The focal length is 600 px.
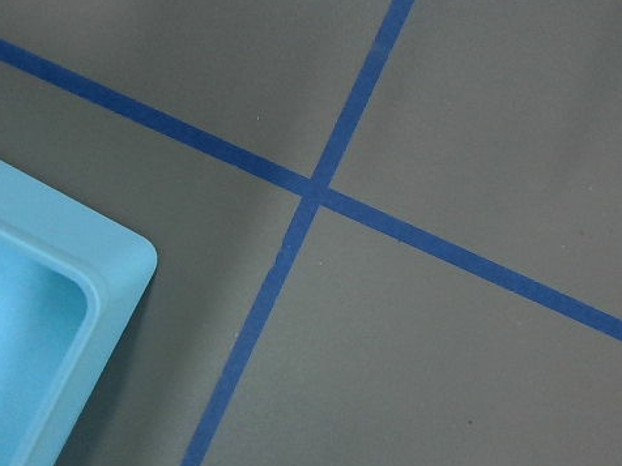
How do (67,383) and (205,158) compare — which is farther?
(205,158)

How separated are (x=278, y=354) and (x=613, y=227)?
0.617 feet

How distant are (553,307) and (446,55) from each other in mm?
144

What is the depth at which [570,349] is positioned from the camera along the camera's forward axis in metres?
0.317

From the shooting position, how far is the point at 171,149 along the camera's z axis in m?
0.316

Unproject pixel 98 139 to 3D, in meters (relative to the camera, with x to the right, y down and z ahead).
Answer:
(-0.110, -0.049, 0.318)

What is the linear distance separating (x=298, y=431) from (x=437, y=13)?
23.2cm

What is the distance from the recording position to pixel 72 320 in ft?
1.074

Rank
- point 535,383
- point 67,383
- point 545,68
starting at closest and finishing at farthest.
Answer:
1. point 67,383
2. point 545,68
3. point 535,383

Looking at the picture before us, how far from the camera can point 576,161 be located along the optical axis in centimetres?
30.4

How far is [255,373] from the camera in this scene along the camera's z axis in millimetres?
329

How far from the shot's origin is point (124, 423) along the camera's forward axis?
1.105ft

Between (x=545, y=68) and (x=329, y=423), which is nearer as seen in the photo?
(x=545, y=68)

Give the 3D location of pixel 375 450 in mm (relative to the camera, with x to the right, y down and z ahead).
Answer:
(35, 118, 331)

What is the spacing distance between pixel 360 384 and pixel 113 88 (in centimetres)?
20.3

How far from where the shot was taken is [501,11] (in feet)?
0.973

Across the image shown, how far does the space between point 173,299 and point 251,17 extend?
15.3cm

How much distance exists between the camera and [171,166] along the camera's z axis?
0.317 meters

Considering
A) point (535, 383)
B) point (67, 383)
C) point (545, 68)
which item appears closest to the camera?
point (67, 383)

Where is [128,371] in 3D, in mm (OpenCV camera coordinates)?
(-97, 74, 333)

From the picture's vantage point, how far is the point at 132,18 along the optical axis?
0.309m

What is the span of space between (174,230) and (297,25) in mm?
124
